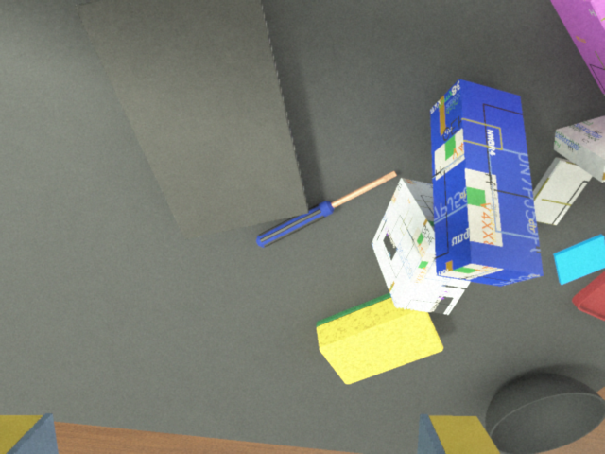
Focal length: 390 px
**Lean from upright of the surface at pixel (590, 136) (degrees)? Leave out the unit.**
0

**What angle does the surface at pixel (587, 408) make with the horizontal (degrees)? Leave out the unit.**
68

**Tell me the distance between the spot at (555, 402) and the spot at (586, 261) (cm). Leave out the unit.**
26

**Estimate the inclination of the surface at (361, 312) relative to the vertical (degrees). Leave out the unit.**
2

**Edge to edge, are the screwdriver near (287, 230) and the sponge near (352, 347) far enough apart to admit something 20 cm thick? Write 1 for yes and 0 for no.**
0

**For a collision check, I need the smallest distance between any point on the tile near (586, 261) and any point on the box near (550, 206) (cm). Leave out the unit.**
4

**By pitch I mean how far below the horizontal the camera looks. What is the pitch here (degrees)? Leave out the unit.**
55

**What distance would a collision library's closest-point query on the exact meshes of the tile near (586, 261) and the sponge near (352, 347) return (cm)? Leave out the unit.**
14

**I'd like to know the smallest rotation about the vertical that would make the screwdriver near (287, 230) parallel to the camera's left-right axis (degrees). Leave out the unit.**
29

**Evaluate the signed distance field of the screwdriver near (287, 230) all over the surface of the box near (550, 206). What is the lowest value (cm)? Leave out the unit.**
13

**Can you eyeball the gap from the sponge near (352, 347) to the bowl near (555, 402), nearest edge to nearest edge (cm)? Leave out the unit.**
14

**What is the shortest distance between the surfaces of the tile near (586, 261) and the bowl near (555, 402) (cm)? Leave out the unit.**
13

